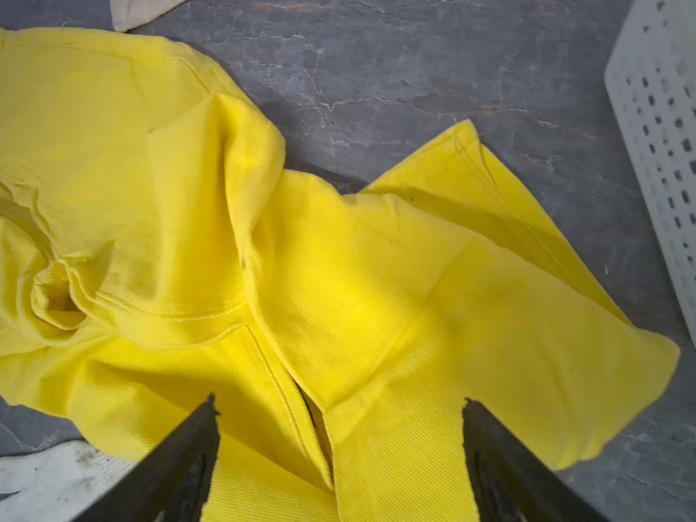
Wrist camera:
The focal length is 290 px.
At what distance from the camera does pixel <269, 145> appear?
8.6 inches
At what distance from the camera does pixel <503, 40> appear?
9.1 inches
At what distance from the camera does pixel <205, 468> appear?
3.5 inches
At what distance from the camera does pixel <145, 286> appear?
8.0 inches
At what distance from the camera does pixel <476, 384> appear?
6.1 inches
At what distance from the camera does pixel <382, 333> appear?
7.0 inches
Where along the depth axis is pixel <65, 175>, counting from the camera?
11.1 inches
dist pixel <503, 40> to pixel <205, 468>?
12.1 inches
